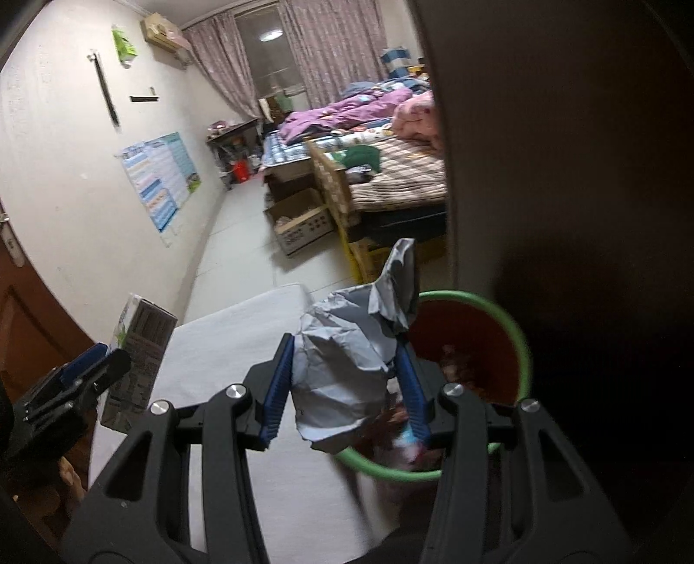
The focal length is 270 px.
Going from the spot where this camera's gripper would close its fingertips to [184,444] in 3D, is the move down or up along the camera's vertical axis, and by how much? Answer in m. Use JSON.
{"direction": "down", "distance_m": 0.019}

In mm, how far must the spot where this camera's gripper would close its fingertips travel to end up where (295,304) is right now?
324

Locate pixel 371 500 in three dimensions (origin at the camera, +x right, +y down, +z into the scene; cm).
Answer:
(2.7, 23.0, 19.5)

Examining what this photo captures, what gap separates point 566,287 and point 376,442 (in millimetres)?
261

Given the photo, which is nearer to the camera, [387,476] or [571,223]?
[571,223]

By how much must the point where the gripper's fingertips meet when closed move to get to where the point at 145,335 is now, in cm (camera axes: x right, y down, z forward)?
(-14.4, 0.9, 2.0)

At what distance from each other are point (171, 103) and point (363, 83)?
182.2cm

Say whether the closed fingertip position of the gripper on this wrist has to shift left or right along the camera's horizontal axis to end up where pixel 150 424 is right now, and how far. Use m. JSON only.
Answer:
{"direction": "left", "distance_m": 0.058}

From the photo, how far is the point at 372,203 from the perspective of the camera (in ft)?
2.211

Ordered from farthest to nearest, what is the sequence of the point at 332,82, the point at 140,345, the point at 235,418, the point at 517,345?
1. the point at 332,82
2. the point at 517,345
3. the point at 140,345
4. the point at 235,418

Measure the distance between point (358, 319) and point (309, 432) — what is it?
0.053 m

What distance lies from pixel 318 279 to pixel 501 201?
1.021m

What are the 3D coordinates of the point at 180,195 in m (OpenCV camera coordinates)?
(-1.246, -0.583, 1.697)

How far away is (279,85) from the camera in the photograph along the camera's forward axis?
276.0 cm

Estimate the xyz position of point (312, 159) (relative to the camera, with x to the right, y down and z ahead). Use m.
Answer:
(-0.165, -0.584, 1.284)

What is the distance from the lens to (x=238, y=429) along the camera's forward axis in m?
0.063

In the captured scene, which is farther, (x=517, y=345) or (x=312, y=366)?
(x=517, y=345)

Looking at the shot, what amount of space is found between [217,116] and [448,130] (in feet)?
11.683

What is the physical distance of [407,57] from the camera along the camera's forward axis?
265.6 cm

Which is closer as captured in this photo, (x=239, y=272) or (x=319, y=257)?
(x=319, y=257)

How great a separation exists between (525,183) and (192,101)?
11.964 feet

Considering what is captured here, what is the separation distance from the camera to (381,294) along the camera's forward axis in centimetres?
11.7

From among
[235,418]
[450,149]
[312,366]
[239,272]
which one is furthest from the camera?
[239,272]

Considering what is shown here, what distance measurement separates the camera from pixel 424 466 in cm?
23.4

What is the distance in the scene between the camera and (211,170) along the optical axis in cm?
260.2

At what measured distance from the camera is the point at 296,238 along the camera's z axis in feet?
4.443

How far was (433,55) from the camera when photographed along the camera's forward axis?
192 millimetres
